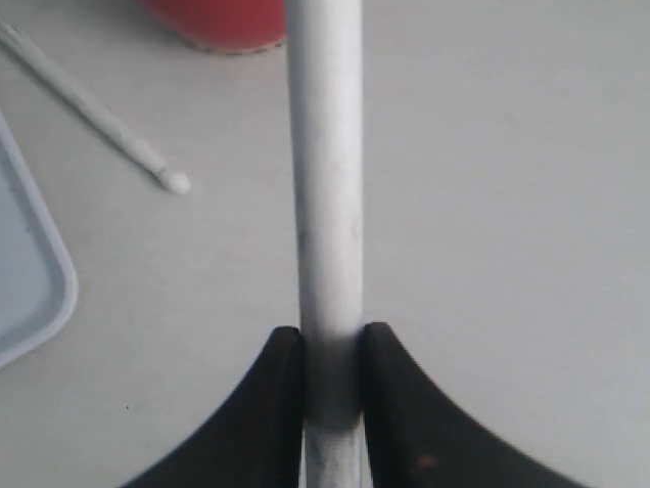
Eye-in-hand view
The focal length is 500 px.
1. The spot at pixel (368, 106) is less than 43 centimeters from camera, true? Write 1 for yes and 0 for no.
1
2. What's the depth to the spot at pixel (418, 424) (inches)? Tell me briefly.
Relative to the camera, the spot at pixel (418, 424) sits at a depth of 3.0 inches.
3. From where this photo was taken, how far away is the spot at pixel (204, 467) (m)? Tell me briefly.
The estimated depth of the spot at pixel (204, 467) from the camera is 0.067 meters.
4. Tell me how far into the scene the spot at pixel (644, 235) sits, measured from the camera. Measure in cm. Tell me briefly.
Seen from the camera, the spot at pixel (644, 235) lies at a depth of 28.4 centimeters.
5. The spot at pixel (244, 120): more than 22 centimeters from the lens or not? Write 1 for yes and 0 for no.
1
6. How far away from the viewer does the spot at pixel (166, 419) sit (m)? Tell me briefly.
The depth of the spot at pixel (166, 419) is 0.286 meters.
